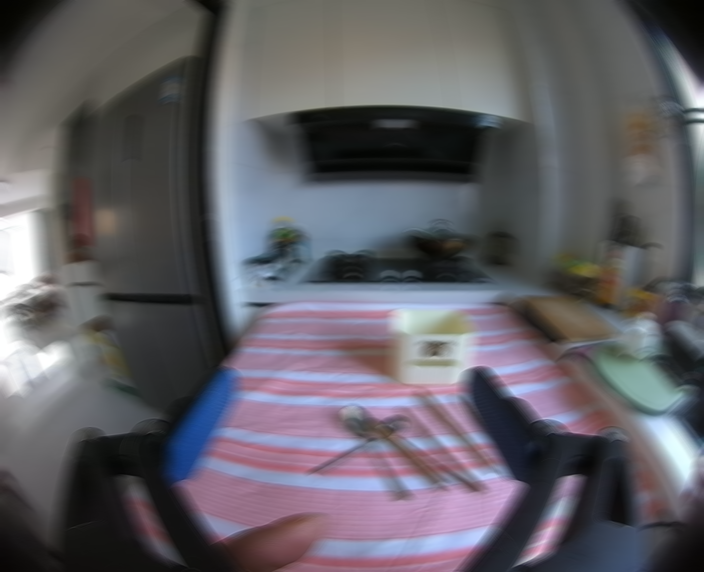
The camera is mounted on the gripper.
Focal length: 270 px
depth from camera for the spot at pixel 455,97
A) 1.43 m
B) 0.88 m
B
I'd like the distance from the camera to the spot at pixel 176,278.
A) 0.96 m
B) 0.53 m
A
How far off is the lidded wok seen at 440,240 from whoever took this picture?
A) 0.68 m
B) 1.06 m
B
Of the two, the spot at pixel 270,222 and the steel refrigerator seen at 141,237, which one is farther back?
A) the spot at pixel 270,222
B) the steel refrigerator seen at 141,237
A
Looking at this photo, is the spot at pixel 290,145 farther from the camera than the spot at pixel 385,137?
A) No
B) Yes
B
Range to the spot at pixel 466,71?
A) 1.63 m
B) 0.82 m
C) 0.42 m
B
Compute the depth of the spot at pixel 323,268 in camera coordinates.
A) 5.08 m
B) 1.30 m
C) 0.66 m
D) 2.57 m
B
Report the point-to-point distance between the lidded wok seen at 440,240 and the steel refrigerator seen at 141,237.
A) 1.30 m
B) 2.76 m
A
